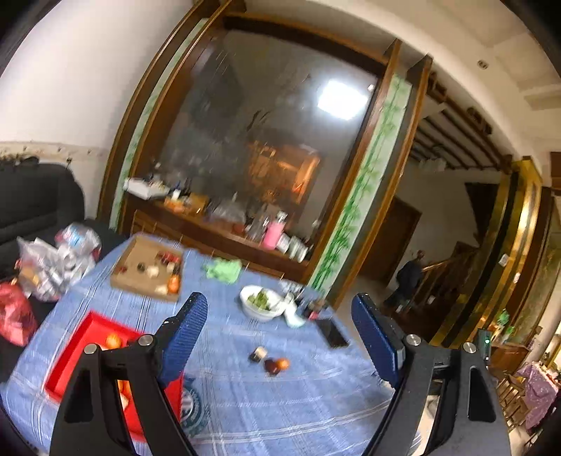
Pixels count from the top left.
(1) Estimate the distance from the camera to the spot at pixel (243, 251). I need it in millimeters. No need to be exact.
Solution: Roughly 1093 mm
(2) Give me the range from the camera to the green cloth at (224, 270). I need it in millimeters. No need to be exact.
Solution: Roughly 801 mm
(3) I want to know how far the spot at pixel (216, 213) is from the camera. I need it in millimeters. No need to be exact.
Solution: Roughly 1251 mm
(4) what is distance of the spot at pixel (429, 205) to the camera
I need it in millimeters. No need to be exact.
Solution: Roughly 4232 mm
